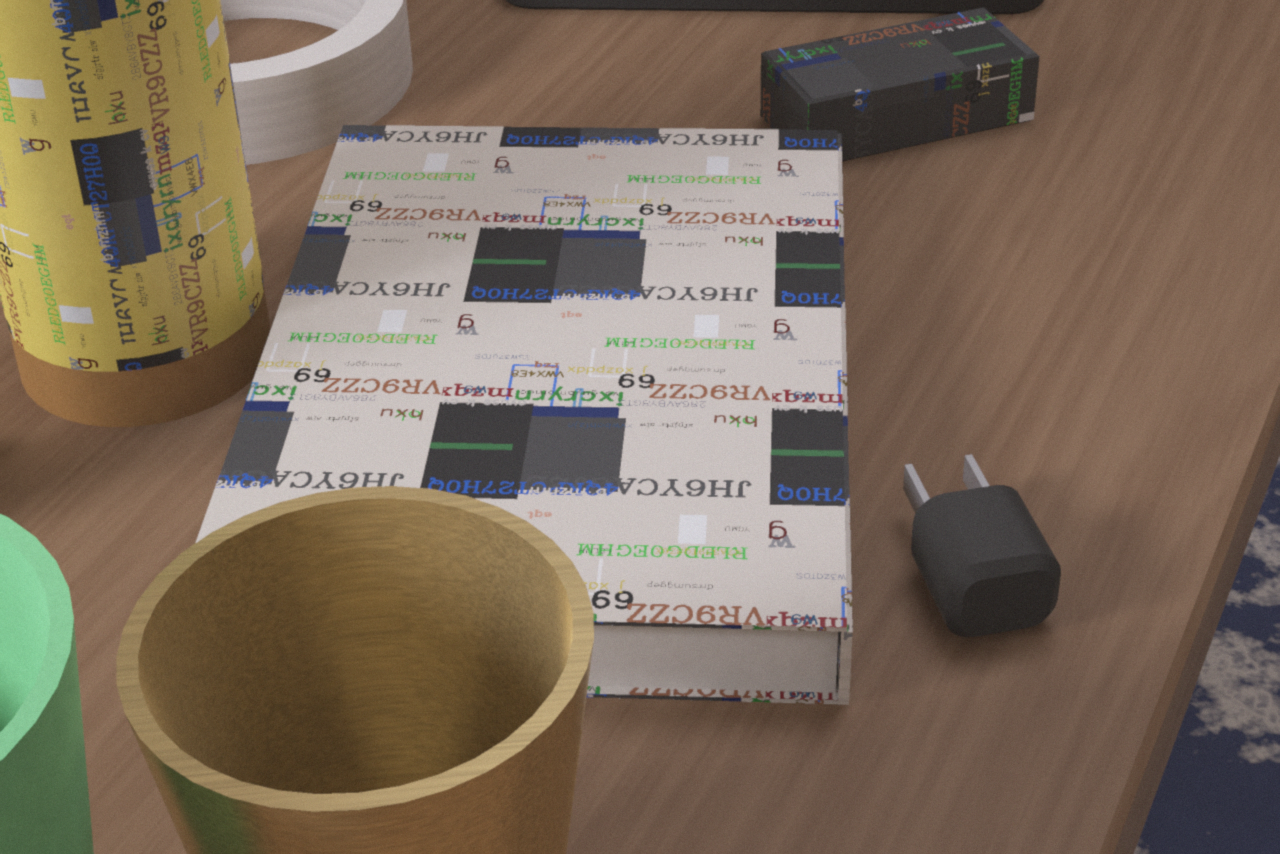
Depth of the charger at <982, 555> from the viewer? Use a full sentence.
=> The estimated depth of the charger at <982, 555> from the camera is 0.400 metres.
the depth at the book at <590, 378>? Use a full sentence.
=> The distance between the lens and the book at <590, 378> is 0.448 metres.
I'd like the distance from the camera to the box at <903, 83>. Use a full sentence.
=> The box at <903, 83> lies at roughly 0.547 metres from the camera.
